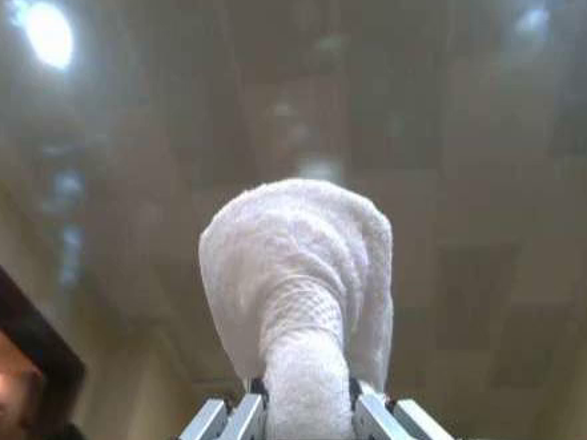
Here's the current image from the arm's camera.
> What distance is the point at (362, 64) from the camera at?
About 4.0 ft
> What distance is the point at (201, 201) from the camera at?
About 5.2 ft
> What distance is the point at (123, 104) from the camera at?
About 4.5 ft
